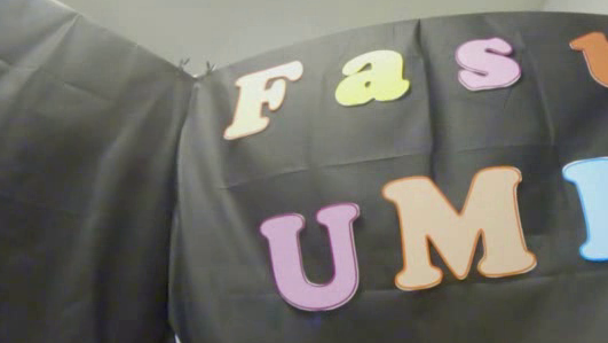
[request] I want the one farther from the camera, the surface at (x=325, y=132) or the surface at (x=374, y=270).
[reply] the surface at (x=325, y=132)
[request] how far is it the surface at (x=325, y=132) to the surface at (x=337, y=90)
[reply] ~7.2 in
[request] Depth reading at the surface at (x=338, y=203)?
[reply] ~42.2 in
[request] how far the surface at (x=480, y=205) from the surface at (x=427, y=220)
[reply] ~5.8 in
